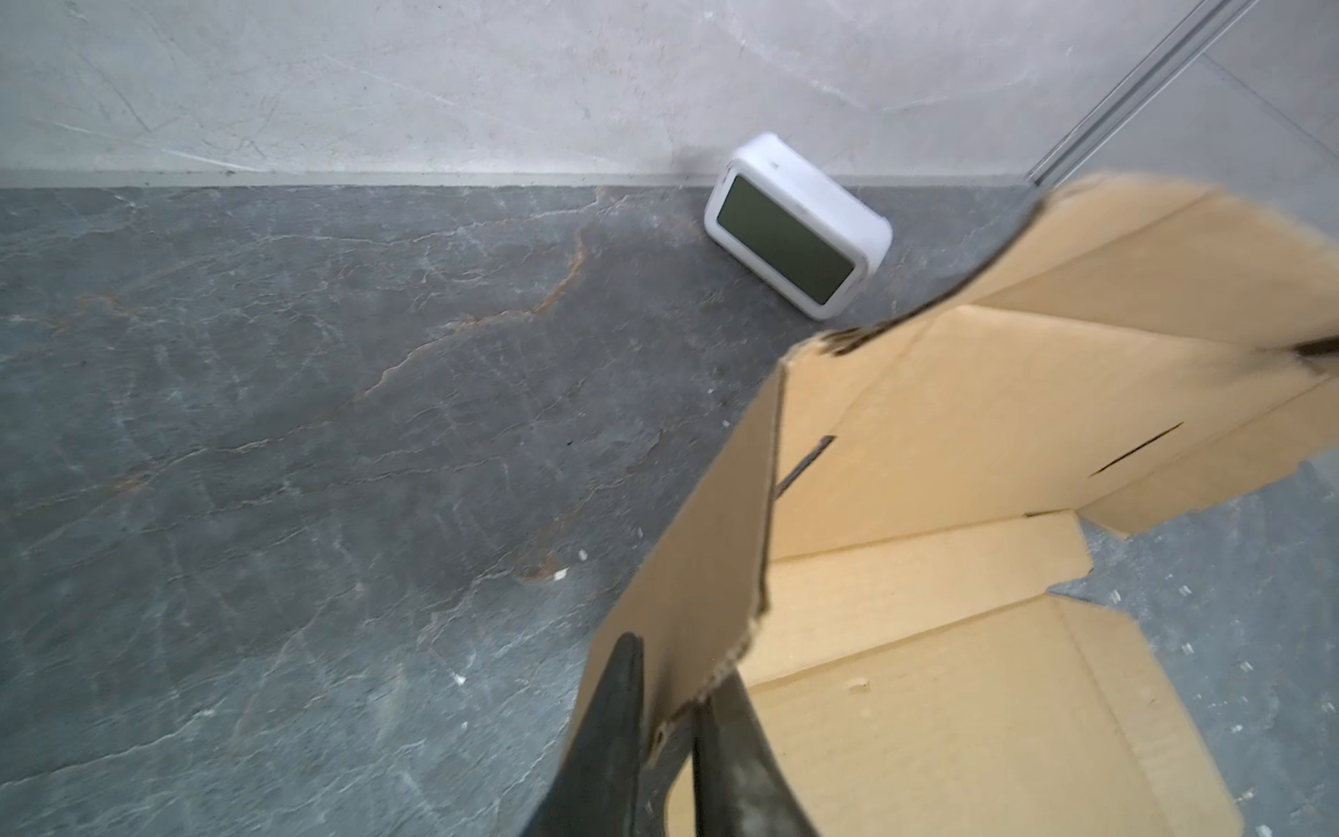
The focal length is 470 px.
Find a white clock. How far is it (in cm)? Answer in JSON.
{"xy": [796, 224], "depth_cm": 34.5}
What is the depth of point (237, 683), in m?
0.185
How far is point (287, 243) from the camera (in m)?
0.280
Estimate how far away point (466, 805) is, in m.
0.188
